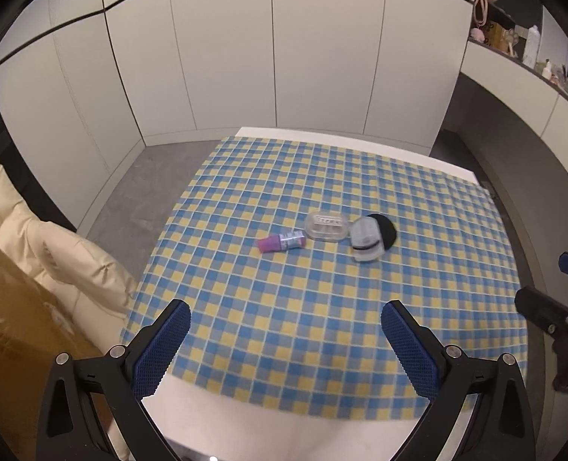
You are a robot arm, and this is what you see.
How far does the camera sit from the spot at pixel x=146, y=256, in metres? 0.814 metres
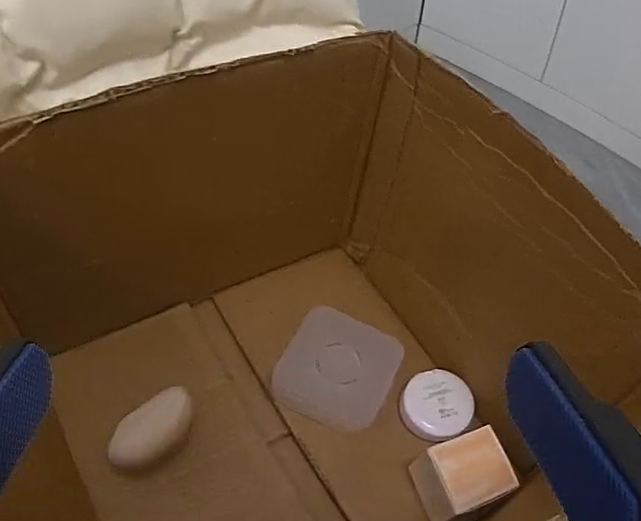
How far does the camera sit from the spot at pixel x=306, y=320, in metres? 0.410 metres
